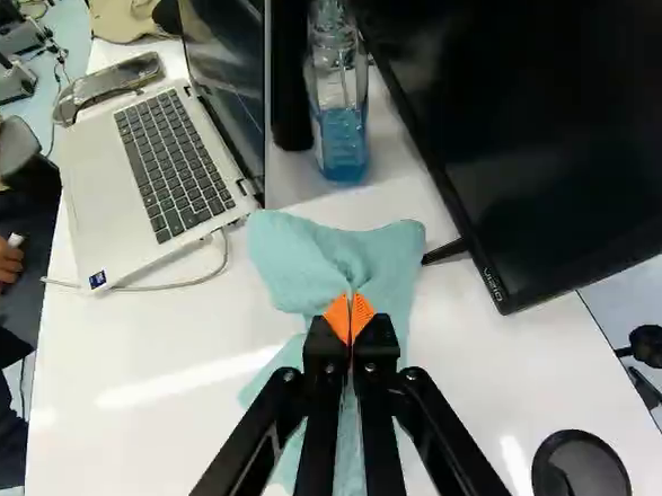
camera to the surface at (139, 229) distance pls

35.3 cm

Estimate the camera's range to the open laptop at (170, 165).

39.6 cm

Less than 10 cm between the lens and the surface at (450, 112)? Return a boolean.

false

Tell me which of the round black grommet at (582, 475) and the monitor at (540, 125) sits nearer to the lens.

the monitor

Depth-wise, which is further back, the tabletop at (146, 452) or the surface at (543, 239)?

the tabletop at (146, 452)

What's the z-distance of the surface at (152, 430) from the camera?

25.7 cm

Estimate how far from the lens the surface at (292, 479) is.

22.6 cm

